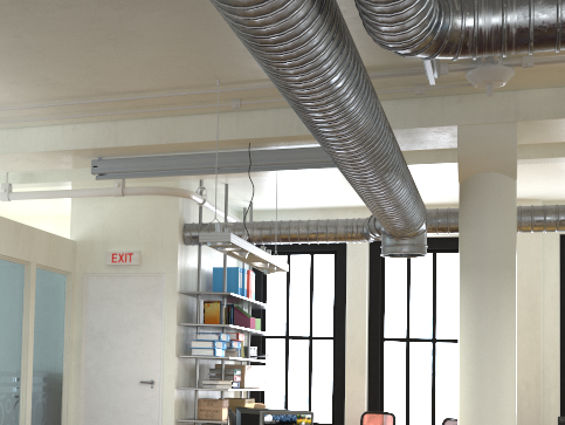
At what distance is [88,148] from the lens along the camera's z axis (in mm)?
11721

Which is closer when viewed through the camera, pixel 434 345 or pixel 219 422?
pixel 219 422

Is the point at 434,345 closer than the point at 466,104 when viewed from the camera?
No

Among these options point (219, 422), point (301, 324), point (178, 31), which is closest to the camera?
point (178, 31)

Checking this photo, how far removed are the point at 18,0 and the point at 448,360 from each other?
18.0 m

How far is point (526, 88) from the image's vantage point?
10927mm

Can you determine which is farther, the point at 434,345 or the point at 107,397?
the point at 434,345

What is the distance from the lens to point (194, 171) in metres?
12.0

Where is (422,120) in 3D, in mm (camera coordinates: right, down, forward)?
(1307, -891, 11099)

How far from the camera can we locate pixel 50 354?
14.2m

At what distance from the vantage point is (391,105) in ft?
36.7

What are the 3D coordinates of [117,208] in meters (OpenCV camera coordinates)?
(-2.31, -0.07, 14.97)

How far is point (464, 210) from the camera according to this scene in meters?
11.3

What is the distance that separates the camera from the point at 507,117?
11.0 metres

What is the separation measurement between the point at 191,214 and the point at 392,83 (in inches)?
216

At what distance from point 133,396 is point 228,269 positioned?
2623 mm

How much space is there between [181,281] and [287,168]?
3.67 meters

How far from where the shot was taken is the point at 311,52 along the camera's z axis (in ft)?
19.1

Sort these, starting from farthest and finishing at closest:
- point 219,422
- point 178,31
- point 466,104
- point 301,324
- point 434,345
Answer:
1. point 301,324
2. point 434,345
3. point 219,422
4. point 466,104
5. point 178,31

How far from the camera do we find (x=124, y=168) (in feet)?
39.7

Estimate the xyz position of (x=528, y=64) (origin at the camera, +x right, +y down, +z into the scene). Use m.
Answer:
(1.98, -1.22, 9.85)

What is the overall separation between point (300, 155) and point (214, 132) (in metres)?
0.96

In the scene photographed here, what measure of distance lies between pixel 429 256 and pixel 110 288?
11.2 meters
